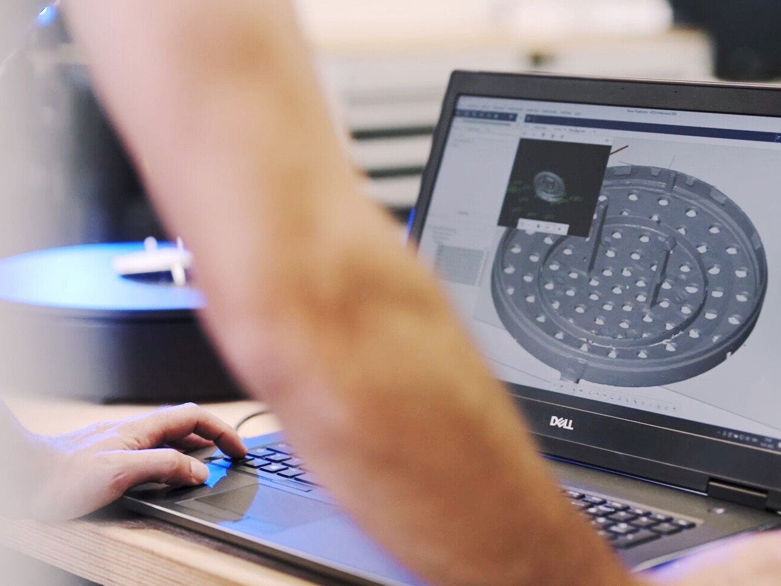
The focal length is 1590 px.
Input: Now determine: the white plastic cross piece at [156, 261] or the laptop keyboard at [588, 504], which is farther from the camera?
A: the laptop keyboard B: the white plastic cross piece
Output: B: the white plastic cross piece
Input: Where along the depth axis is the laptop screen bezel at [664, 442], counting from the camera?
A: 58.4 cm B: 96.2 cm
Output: B: 96.2 cm
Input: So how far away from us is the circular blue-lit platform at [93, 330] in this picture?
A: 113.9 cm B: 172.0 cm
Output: A: 113.9 cm
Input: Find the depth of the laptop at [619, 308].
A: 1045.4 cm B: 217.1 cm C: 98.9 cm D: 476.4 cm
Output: C: 98.9 cm
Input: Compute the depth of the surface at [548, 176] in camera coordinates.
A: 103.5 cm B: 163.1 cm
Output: A: 103.5 cm
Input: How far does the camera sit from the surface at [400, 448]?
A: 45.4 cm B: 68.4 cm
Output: B: 68.4 cm
